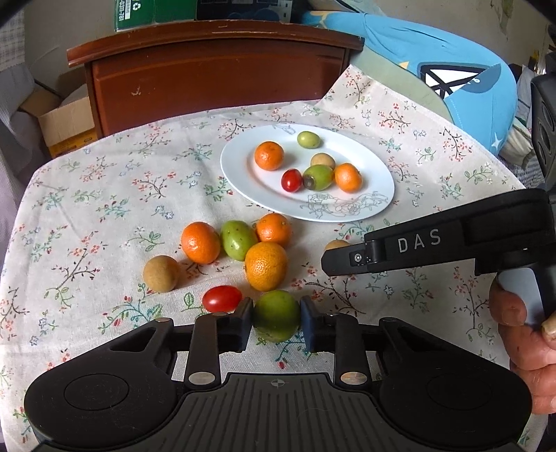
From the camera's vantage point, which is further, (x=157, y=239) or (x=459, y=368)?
(x=157, y=239)

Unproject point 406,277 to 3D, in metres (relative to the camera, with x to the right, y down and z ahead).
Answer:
(0.111, 0.032, 0.205)

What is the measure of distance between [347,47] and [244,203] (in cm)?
36.7

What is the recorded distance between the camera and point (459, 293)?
0.19 m

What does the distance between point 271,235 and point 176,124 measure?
0.883 ft

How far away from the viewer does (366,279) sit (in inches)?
7.90

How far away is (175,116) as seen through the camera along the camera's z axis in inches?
13.73

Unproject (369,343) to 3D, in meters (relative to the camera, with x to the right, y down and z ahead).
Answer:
(0.036, 0.041, 0.093)

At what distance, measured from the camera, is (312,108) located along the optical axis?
41.7cm

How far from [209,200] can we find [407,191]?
23.3cm

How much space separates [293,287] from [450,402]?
151 mm

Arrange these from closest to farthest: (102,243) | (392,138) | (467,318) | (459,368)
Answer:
(459,368) → (467,318) → (102,243) → (392,138)

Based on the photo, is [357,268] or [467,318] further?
[467,318]

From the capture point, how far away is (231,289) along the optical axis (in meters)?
0.17

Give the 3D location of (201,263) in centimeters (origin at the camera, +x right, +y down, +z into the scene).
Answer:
(-5.7, 1.7, 18.7)

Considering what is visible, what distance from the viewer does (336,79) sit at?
0.42 m

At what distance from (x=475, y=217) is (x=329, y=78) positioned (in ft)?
1.51

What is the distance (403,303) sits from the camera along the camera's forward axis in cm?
18.6

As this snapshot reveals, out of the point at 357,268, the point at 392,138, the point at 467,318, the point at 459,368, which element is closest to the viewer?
the point at 459,368

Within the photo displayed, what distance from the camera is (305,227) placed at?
0.755ft

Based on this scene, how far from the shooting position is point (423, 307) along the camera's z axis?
184 millimetres

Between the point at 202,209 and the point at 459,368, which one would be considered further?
the point at 202,209
